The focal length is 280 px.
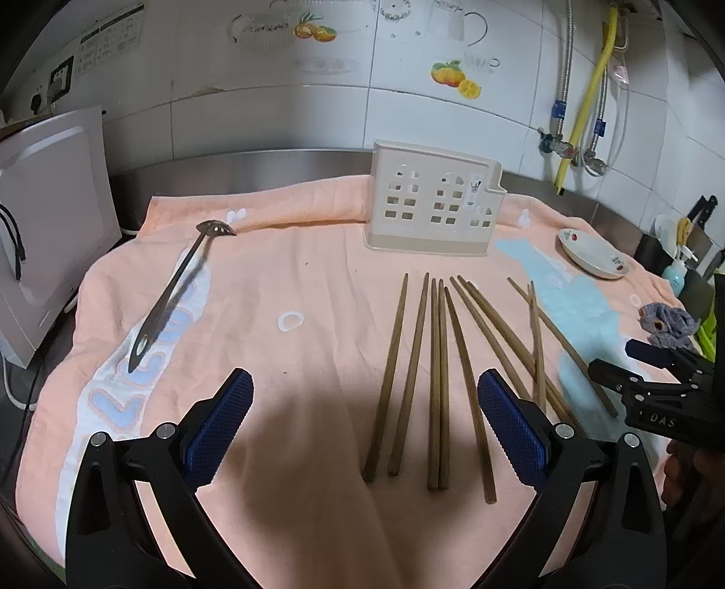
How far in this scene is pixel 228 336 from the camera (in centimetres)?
22.4

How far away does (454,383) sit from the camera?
0.701 ft

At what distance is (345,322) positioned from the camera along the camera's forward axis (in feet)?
0.848

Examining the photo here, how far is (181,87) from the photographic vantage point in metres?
0.280

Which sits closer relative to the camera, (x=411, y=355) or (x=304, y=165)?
(x=411, y=355)

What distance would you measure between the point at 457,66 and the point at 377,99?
6.30 inches

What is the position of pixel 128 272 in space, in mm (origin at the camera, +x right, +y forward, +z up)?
(-280, 242, 24)

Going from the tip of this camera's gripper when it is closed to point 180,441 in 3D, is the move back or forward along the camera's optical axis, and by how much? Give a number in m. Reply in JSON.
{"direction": "back", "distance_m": 0.071}

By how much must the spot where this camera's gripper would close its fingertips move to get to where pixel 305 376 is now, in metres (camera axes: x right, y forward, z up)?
(-0.045, 0.075, -0.029)

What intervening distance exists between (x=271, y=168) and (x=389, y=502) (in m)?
0.436

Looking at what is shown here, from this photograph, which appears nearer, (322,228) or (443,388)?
(443,388)

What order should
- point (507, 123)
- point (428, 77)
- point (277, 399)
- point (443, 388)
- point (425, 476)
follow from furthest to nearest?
point (507, 123), point (428, 77), point (443, 388), point (277, 399), point (425, 476)

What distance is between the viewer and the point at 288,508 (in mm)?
123

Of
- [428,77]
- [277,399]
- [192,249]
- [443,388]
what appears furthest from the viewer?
[428,77]

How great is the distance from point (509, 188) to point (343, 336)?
0.452 meters

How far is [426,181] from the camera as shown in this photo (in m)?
0.320

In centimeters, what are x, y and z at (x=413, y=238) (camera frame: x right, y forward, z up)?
(6.5, 36.9, 7.4)

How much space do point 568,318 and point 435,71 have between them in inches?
16.95

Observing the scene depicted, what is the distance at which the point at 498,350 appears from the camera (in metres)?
0.242

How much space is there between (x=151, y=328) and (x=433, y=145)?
0.491 meters

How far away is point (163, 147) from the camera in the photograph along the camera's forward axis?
334 millimetres

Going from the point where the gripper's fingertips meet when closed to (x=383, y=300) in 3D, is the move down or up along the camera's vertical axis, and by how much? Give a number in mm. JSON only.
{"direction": "up", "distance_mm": 27}

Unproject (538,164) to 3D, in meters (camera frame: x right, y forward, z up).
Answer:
(0.373, 0.471, 0.277)

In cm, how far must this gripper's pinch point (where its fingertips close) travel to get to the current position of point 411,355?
11.2

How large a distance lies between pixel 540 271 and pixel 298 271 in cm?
36.9

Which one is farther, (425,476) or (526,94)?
(526,94)

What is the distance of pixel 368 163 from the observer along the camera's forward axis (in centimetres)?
40.8
